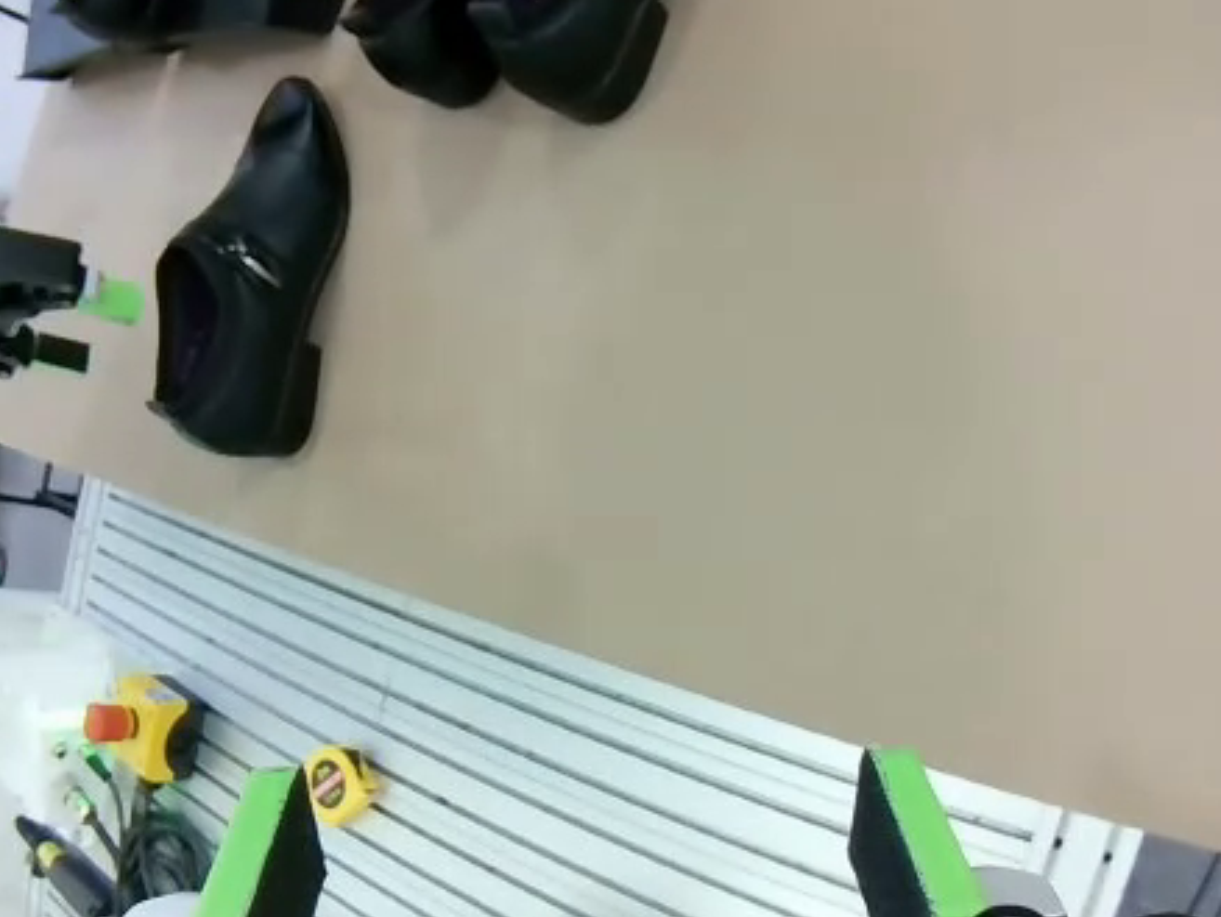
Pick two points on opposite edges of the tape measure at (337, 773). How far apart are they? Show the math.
Actual size ≈ 6.0 cm
Edges: (328, 745), (353, 819)
Size in the image = sqrt((353 - 328)^2 + (819 - 745)^2) = 78 px
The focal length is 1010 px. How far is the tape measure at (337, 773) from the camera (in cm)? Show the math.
Depth = focal length * actual size / size in the image = 1010 * 6.0 / 78 = 77.7 cm
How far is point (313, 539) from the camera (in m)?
0.627
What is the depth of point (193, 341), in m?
0.611
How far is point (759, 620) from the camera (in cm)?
45.6
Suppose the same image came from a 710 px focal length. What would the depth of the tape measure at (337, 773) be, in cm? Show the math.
Depth = focal length * actual size / size in the image = 710 * 6.0 / 78 = 54.6 cm
